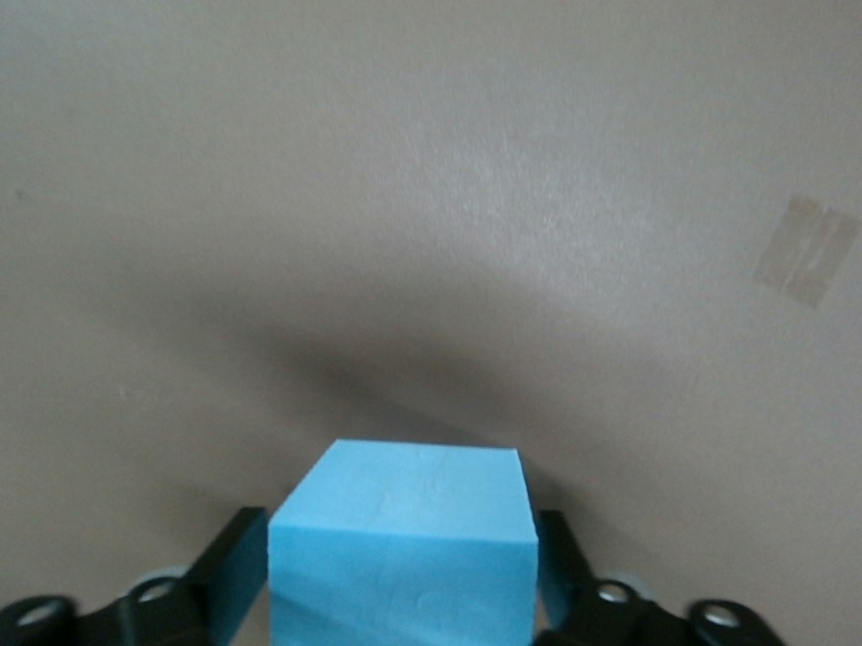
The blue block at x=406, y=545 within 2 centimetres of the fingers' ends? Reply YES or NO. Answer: NO
